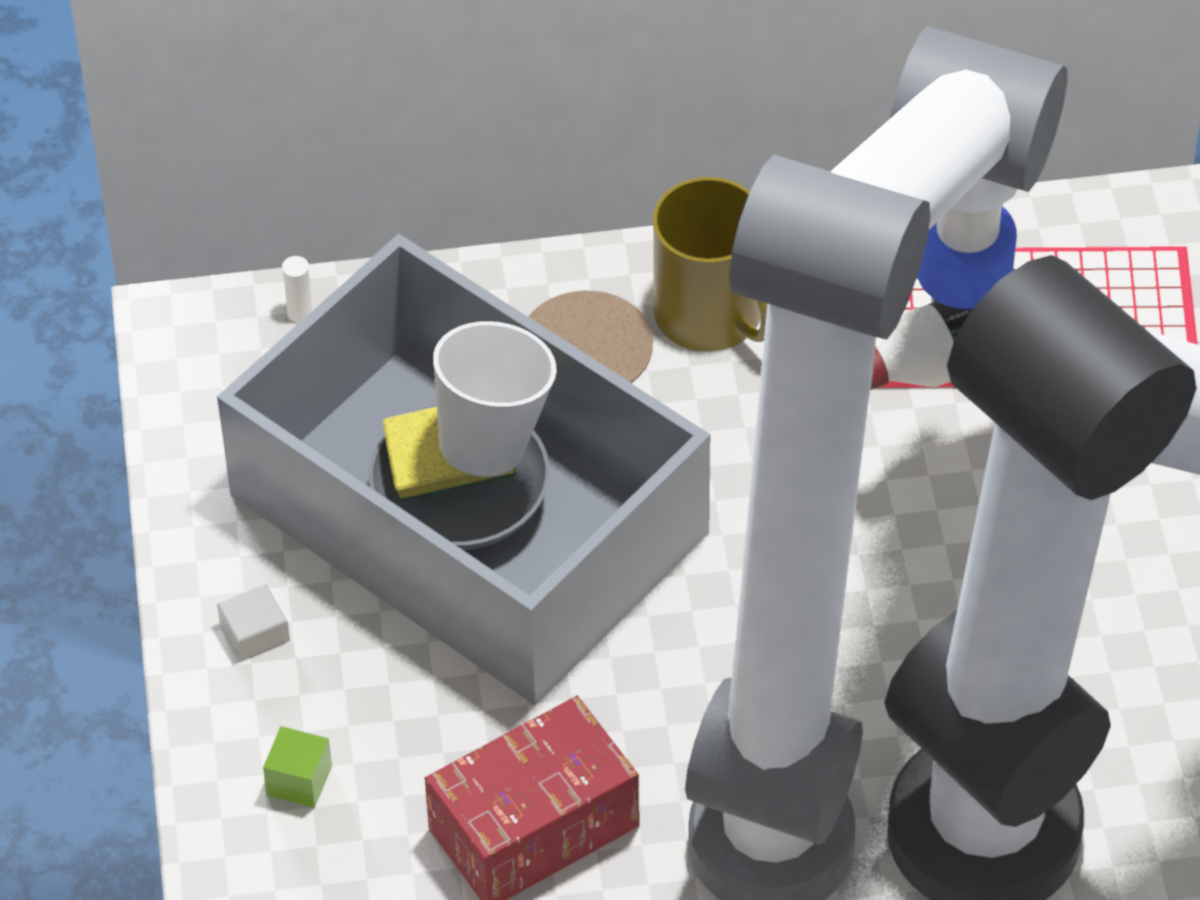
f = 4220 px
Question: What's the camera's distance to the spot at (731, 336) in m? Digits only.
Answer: 3.23

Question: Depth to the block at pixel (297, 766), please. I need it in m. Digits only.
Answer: 2.97

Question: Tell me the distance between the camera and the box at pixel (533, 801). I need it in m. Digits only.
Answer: 2.91

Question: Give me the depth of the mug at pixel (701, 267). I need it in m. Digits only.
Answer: 3.16

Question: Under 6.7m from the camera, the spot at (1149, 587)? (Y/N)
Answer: Y.

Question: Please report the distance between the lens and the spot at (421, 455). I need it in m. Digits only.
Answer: 3.10

